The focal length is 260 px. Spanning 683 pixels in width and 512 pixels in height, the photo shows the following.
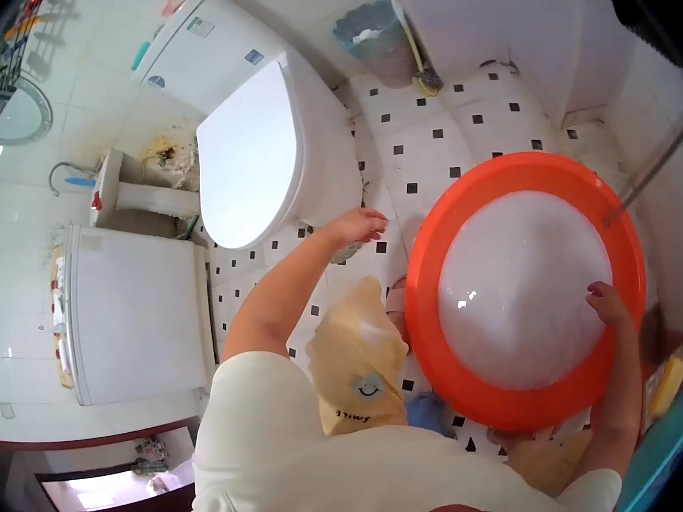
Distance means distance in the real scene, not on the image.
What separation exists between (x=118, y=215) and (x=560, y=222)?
184.4cm

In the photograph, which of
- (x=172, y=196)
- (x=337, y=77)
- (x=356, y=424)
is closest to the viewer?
(x=356, y=424)

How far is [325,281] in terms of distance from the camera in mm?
926

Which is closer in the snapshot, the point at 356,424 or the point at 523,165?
the point at 356,424

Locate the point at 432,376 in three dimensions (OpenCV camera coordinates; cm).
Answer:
(23.4, 30.1, 58.6)

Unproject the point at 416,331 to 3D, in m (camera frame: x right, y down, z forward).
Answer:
(0.185, 0.182, 0.606)

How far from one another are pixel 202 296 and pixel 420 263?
1076 mm

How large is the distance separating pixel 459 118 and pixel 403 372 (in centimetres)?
82.9

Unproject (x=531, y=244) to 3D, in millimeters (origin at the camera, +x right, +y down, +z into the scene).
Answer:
(500, -34, 556)

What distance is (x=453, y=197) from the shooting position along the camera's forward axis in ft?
1.93

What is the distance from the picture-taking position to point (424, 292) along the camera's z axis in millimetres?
628

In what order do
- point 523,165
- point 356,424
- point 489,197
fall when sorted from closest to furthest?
1. point 356,424
2. point 523,165
3. point 489,197

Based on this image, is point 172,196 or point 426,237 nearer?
point 426,237

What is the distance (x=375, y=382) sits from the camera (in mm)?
376

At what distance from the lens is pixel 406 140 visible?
79.7cm

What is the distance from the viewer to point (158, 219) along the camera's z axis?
1.34 m

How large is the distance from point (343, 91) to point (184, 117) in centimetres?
74.2

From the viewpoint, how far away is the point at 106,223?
0.96m

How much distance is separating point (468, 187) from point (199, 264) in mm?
1268

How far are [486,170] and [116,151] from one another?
1.50 metres

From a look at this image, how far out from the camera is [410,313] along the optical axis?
61.2 centimetres

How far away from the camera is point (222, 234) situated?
582 millimetres

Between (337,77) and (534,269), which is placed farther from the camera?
(337,77)
